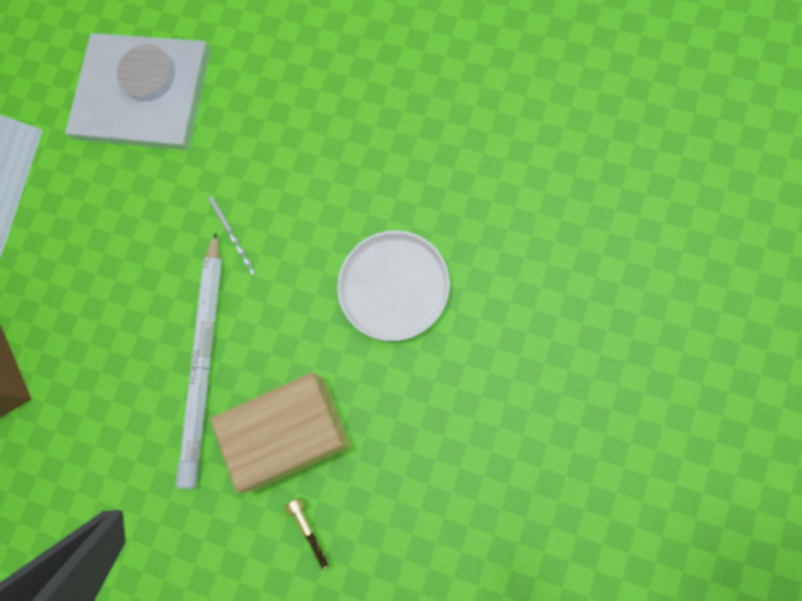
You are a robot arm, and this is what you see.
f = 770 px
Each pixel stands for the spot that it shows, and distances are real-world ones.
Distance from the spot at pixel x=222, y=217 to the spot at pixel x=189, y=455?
0.133 m
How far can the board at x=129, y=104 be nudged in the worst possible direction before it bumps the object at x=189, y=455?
0.057 m
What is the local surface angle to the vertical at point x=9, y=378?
0 deg
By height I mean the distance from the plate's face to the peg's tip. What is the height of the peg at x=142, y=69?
0.008 m
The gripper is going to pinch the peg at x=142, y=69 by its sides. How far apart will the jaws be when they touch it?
0.033 m
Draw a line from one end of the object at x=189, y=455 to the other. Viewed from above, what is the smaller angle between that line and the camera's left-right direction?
86 deg
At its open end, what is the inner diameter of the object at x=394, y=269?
0.057 m
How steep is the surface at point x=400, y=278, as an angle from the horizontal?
0 deg
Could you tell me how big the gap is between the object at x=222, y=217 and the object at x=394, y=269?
0.050 m
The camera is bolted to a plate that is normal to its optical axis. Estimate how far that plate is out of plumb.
75 deg
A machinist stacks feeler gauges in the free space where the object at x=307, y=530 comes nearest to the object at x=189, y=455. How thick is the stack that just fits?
0.049 m
